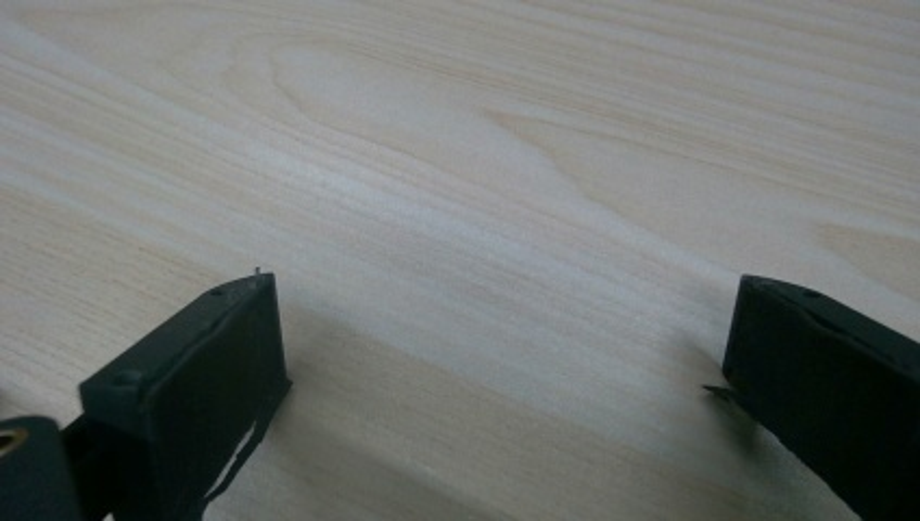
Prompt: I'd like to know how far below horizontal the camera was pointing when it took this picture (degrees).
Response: 62

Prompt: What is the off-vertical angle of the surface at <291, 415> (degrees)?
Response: 90

